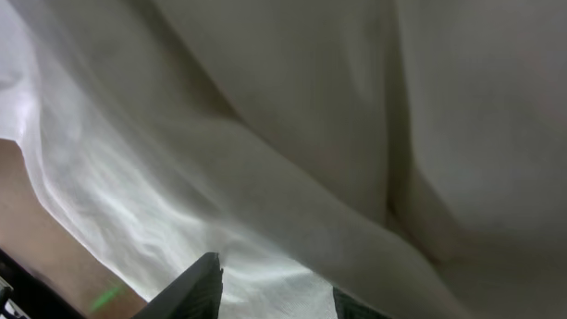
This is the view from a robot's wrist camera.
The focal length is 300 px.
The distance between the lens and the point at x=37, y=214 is 25 centimeters.
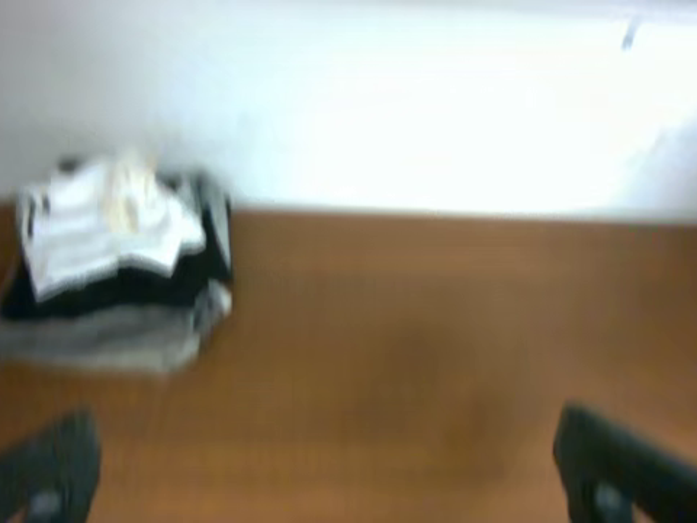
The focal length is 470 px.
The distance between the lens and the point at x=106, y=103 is 67 centimeters.
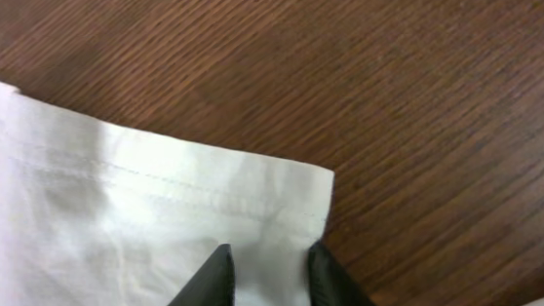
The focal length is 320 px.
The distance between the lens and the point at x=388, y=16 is 11 centimeters.
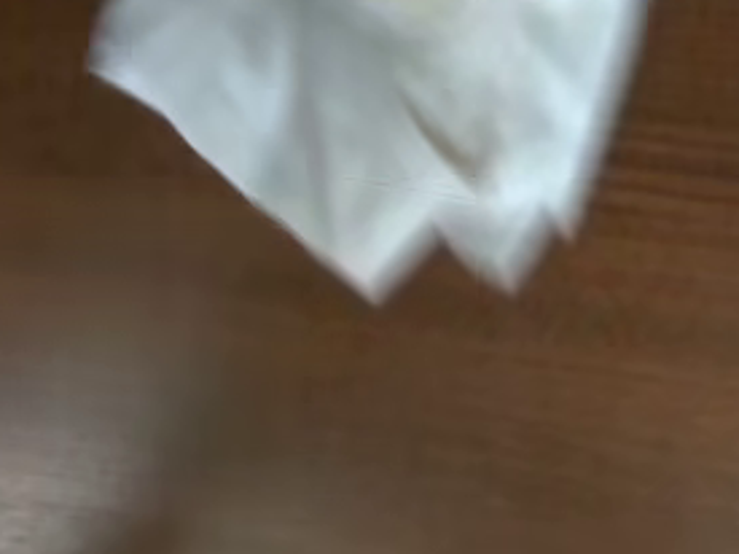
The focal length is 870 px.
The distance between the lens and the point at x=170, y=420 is 44 centimeters.
